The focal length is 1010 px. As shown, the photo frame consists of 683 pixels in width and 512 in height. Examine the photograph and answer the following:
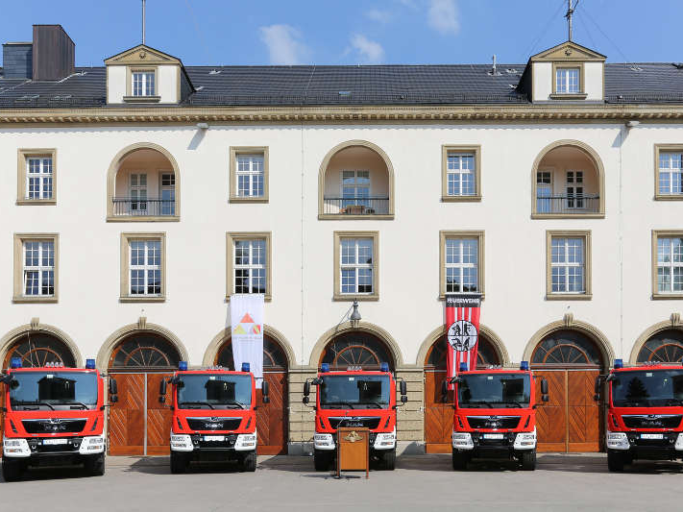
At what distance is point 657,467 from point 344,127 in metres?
13.6

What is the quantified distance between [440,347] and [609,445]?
24.4ft

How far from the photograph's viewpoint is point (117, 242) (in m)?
31.2

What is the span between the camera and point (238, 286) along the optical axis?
31.1 meters

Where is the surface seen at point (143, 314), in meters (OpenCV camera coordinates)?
(-6.03, 1.79, 30.88)

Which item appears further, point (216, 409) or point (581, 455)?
point (581, 455)

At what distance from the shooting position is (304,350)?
101 ft

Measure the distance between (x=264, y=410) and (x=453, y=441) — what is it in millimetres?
7640

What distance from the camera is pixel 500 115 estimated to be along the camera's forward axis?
31.3 metres

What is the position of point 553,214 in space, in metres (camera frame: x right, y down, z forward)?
(6.51, -1.27, 31.11)

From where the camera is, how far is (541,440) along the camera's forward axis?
101 feet

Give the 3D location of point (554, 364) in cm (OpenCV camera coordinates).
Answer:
(651, 331, 3094)

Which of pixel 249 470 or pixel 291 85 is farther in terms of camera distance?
pixel 291 85

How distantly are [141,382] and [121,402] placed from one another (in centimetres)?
85

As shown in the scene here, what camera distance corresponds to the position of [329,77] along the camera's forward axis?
3484 centimetres

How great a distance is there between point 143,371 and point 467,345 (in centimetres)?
989

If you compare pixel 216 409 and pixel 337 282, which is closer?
pixel 216 409

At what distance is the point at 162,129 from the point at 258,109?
3084 millimetres

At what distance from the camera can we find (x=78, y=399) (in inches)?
927

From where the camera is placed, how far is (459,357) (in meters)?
30.4

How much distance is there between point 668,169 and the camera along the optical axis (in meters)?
31.4
